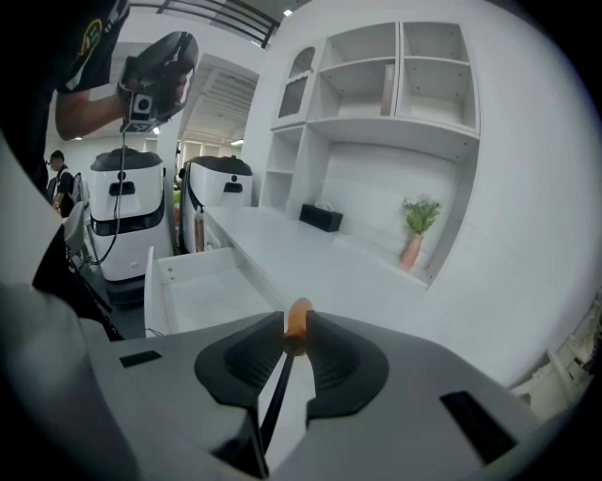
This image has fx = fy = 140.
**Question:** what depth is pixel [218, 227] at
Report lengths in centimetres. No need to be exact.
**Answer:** The depth is 51 centimetres.

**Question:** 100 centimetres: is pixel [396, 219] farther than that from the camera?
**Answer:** No.

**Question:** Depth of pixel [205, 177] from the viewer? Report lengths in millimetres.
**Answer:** Close to 870 millimetres.

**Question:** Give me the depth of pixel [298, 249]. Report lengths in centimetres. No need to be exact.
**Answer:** Maybe 45 centimetres.

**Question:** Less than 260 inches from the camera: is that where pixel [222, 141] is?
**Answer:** Yes.

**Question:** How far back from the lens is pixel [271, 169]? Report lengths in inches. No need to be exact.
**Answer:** About 32 inches from the camera.

